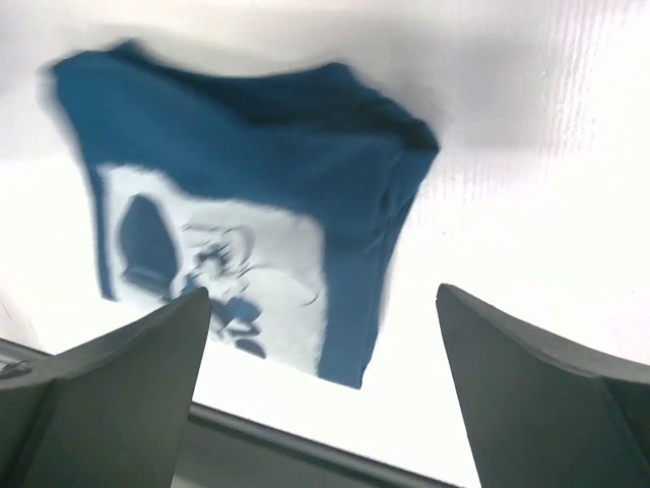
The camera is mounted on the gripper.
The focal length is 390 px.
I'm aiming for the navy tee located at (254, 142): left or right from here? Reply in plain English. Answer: Left, no doubt.
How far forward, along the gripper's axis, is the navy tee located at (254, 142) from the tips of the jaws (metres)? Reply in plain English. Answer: Approximately 0.112 m.
